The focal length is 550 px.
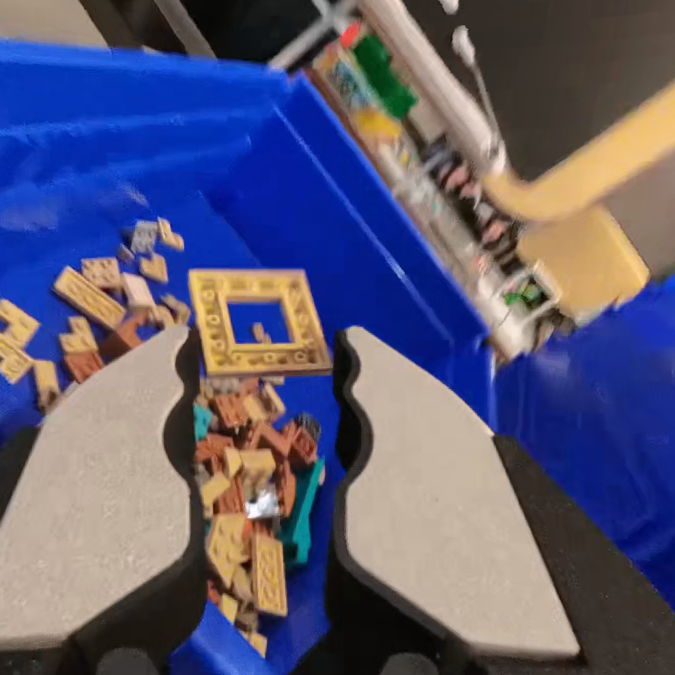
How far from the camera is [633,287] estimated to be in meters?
1.71

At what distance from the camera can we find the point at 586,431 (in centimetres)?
27.4

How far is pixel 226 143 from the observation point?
330 mm

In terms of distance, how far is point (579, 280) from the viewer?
68.36 inches

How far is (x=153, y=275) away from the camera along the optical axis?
0.28 metres

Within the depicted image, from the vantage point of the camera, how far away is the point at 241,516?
22.5 centimetres

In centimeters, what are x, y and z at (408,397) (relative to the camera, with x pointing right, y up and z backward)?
(1.3, -1.2, -10.5)

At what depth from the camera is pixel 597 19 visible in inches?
17.29

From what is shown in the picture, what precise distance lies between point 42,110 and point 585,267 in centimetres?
175.9

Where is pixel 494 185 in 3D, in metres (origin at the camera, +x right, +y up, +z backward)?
(0.121, 0.119, -0.465)

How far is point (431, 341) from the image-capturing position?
0.40 metres

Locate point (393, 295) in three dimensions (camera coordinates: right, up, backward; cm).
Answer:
(3.6, 2.7, -39.0)

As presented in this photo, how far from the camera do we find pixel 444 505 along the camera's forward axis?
8.2 centimetres

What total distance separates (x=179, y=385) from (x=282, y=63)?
44.7 centimetres
